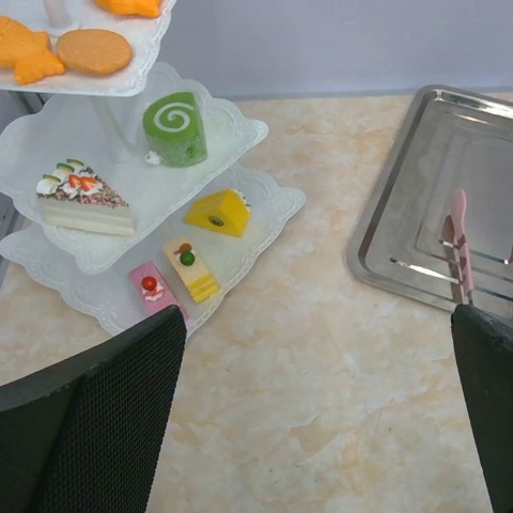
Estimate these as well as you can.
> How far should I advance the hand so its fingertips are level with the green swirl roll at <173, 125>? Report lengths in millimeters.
Something like 251 mm.
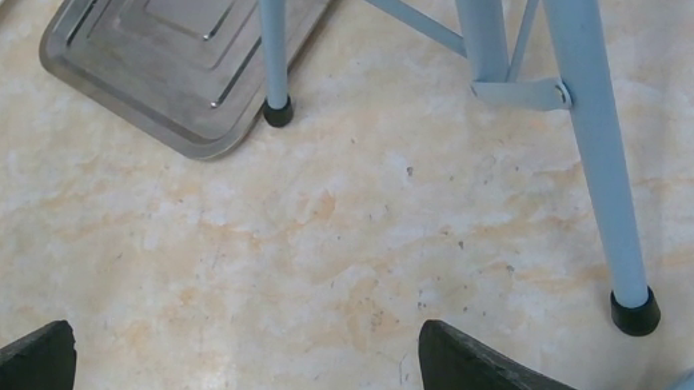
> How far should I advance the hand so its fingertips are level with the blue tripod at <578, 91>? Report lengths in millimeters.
Something like 73 mm.
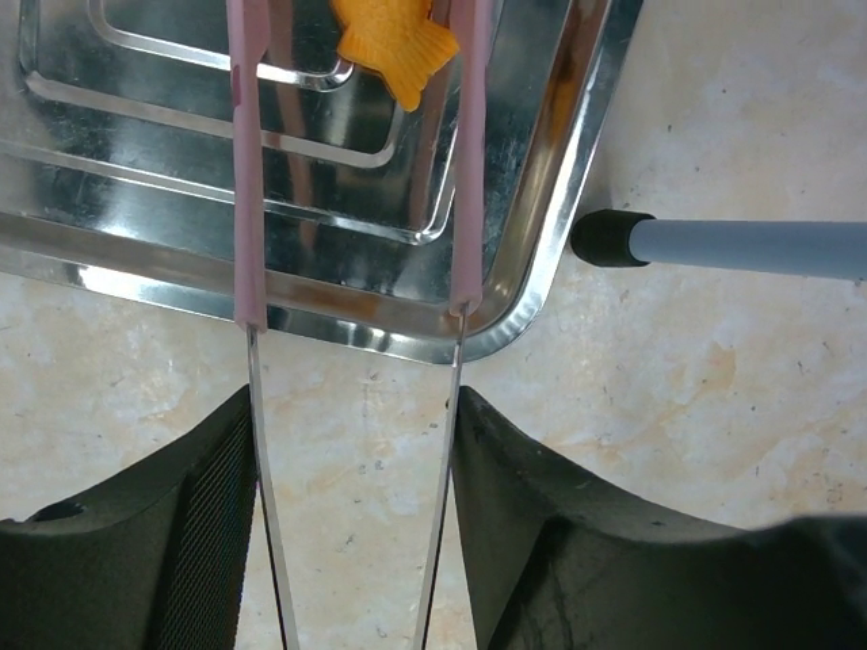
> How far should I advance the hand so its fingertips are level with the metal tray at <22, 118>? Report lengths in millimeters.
Something like 104 mm.
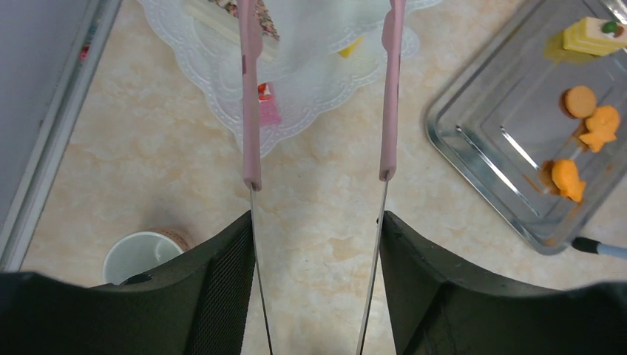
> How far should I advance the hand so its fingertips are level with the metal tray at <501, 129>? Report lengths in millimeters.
Something like 235 mm.
